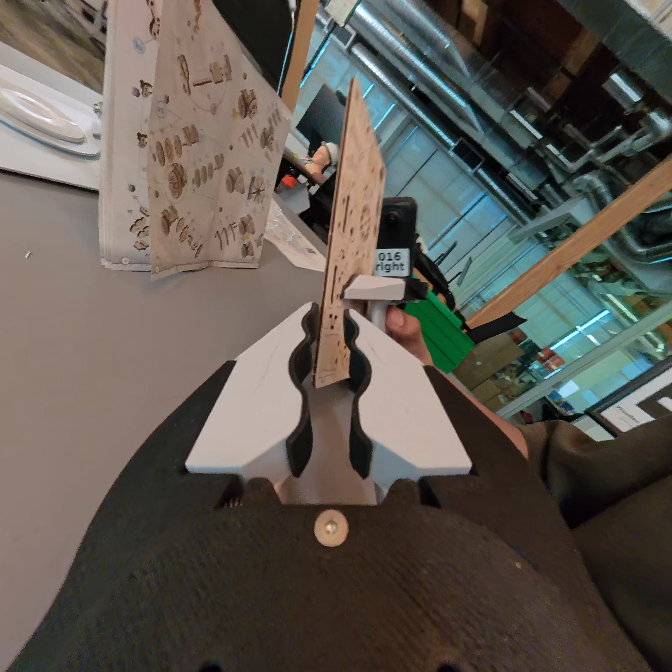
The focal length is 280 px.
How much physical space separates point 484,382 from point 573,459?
443.6cm

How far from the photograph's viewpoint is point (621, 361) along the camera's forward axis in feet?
13.42

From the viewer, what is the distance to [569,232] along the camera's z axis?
4.49 meters

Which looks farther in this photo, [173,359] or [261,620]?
[173,359]

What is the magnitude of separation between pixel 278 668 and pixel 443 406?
6.1 centimetres

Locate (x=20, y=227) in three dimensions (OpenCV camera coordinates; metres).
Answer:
(-0.181, -0.062, 0.161)

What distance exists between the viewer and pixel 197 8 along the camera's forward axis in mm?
157

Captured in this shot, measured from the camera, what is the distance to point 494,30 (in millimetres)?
3504

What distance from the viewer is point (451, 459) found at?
2.59 inches

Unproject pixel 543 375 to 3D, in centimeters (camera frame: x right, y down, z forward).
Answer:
(353.0, 67.5, 479.1)

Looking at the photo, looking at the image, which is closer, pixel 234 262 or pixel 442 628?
pixel 442 628

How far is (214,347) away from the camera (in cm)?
20.2

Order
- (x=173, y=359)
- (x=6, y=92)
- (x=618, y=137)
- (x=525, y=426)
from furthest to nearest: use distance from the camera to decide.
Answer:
(x=618, y=137)
(x=525, y=426)
(x=6, y=92)
(x=173, y=359)

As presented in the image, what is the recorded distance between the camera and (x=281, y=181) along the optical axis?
337.0cm

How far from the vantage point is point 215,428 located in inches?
2.85

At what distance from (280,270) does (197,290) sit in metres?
0.17

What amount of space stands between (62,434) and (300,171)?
3192 mm

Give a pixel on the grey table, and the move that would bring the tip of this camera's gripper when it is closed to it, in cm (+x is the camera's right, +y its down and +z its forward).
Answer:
(91, 327), offset (-13.0, 1.0, -0.3)
